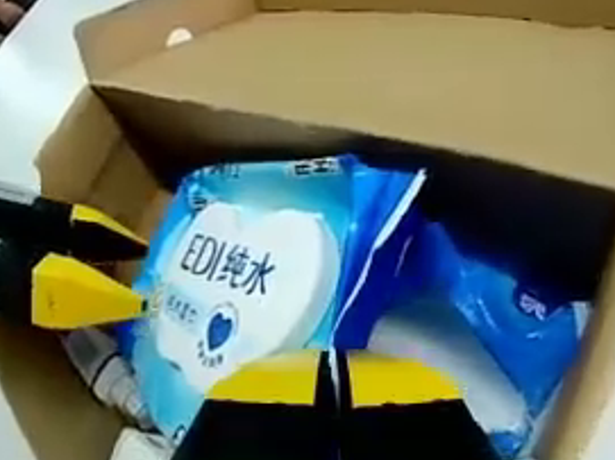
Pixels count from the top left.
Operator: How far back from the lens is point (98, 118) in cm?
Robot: 27.3 cm.
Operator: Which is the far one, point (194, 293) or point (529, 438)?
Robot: Point (194, 293).
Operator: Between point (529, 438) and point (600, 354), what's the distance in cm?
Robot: 4.1 cm.
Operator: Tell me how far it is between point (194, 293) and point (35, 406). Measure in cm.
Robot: 9.4 cm.
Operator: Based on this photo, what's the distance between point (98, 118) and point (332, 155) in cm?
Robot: 18.5 cm.
